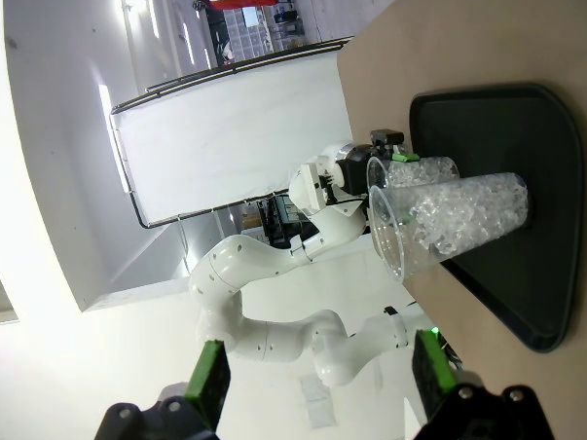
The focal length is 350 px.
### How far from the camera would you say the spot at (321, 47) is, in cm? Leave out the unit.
231.7

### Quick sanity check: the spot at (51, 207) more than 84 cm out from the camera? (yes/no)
Yes

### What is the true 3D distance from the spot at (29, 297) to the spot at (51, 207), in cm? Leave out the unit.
70.8

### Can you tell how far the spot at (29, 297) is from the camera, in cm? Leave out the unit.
203.2

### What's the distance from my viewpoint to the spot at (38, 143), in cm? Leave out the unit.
199.5

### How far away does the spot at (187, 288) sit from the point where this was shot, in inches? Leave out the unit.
81.2

